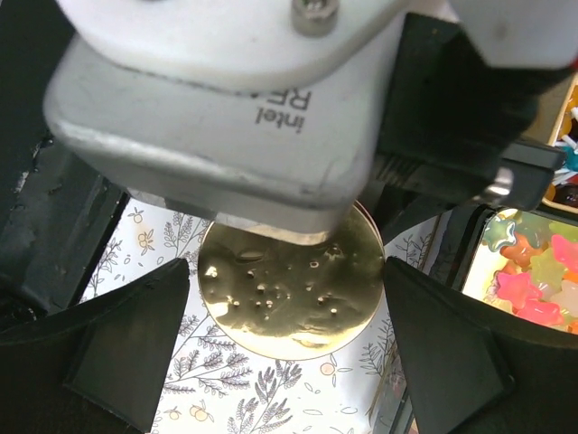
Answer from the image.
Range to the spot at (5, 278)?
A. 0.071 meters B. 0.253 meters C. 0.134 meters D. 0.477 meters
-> B
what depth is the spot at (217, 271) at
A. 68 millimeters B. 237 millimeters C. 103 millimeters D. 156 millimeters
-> D
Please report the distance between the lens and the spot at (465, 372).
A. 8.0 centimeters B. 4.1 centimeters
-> A
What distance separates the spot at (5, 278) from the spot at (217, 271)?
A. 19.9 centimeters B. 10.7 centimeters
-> A
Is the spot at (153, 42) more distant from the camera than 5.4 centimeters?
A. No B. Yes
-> A
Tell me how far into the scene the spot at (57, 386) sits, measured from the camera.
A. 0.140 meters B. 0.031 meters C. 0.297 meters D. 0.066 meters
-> D
